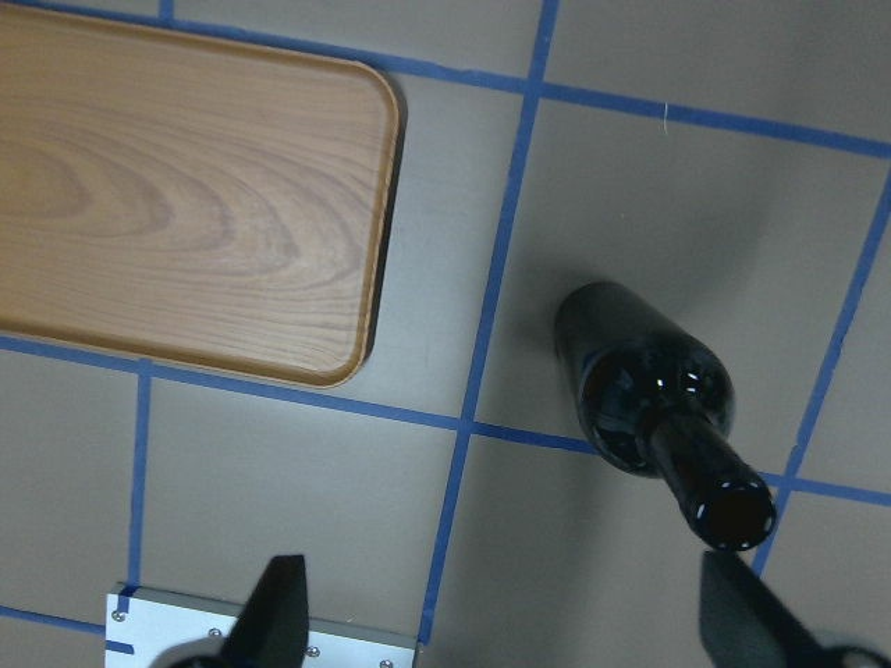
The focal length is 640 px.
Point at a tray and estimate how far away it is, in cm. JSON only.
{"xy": [196, 184], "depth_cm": 44.1}
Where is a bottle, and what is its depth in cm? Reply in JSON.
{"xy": [650, 390], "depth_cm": 28.5}
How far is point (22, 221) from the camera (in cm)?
45.4
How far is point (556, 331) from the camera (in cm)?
44.1
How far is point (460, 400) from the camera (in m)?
0.474
